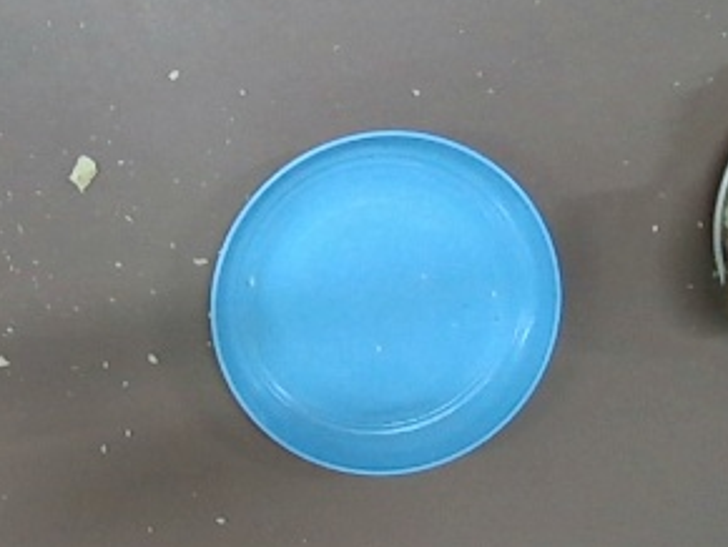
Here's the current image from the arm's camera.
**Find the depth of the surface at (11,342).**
I'd estimate 21.5 inches.

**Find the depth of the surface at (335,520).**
I'd estimate 23.6 inches.

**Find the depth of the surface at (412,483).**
I'd estimate 23.8 inches.

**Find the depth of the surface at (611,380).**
I'd estimate 24.2 inches.

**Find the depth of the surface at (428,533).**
I'd estimate 24.1 inches.

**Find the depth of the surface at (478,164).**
I'd estimate 21.9 inches.

